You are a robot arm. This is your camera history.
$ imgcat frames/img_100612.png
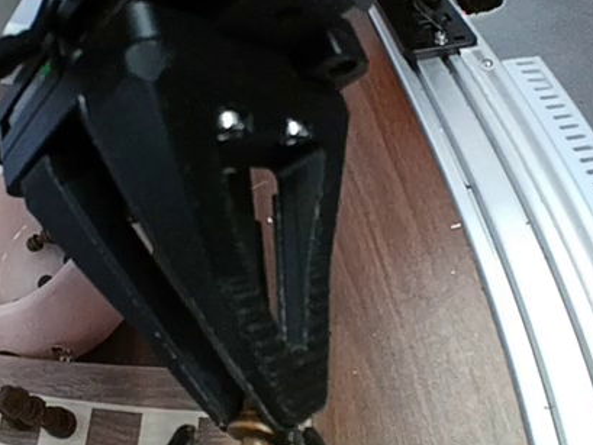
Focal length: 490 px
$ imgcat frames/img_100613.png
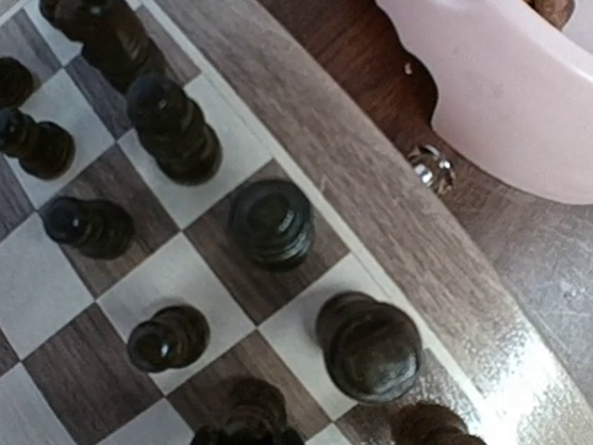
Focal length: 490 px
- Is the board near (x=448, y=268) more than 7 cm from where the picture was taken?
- Yes.
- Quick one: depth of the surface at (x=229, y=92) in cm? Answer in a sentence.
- The surface at (x=229, y=92) sits about 12.4 cm away.
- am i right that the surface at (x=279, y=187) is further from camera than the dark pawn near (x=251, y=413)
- No.
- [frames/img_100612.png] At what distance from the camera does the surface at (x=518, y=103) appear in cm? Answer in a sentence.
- It's roughly 34.6 cm from the lens.
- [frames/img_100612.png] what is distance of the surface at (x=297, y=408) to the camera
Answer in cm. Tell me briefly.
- Roughly 9.7 cm.
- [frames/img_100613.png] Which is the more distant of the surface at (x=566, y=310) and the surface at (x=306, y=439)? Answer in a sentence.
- It would be the surface at (x=566, y=310).
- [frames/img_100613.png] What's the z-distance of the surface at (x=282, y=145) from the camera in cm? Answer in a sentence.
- That's 12.2 cm.
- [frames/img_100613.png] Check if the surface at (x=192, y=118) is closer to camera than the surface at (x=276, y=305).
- Yes.
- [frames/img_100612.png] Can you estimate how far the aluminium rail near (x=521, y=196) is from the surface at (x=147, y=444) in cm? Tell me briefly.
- 26.8 cm
